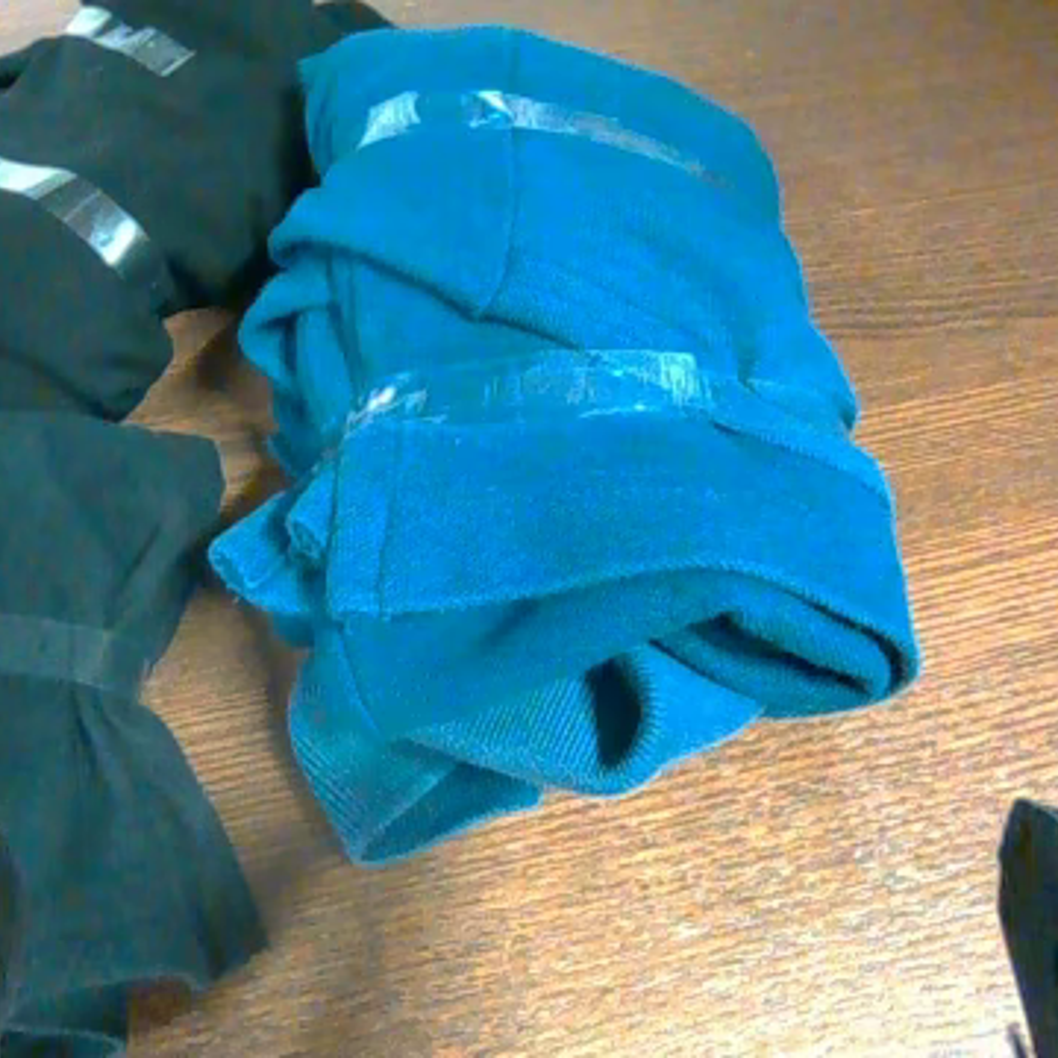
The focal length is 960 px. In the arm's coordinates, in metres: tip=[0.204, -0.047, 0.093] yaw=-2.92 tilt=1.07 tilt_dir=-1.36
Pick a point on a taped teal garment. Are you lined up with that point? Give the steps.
Taped teal garment: pixel (565, 468)
Spot straight below the gripper: (466, 1040)
Error right in the image ≈ 0.018 m
Error up in the image ≈ 0.086 m
Image right, in the arm's axes = (cos(yaw), sin(yaw)) = (cos(-2.92), sin(-2.92)) = (-0.976, -0.220)
Image up, in the arm's axes = (-sin(yaw), cos(yaw)) = (0.220, -0.976)
Move = error right × image right + error up × image up = 0.018 × (-0.976, -0.220) + 0.086 × (0.220, -0.976) = (0.001, -0.088) m
Goal = tip + move = (0.204, -0.047) + (0.001, -0.088) = (0.205, -0.135) m
Length of the move = √(0.001² + (-0.088)²) = 0.088 m
Lined up (within 0.02 m)? 0.088 ≥ 0.02, so no
